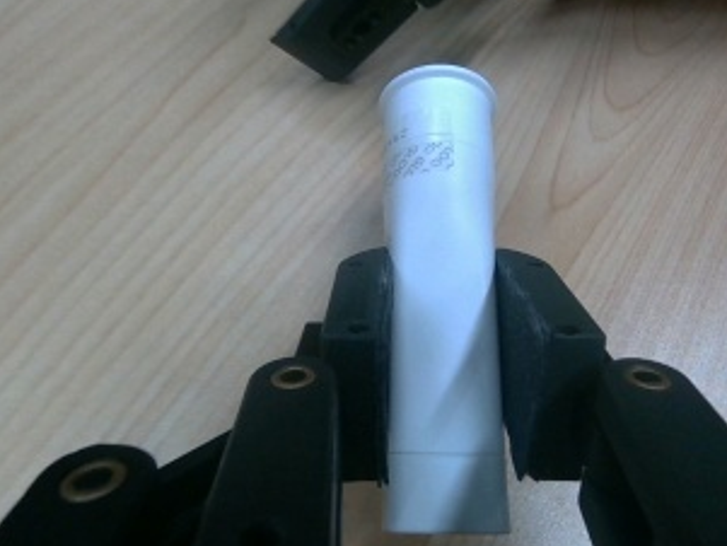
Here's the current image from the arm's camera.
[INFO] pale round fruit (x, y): can't see any pale round fruit
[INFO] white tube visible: yes
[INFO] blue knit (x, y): no blue knit in view
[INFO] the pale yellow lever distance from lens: no pale yellow lever visible
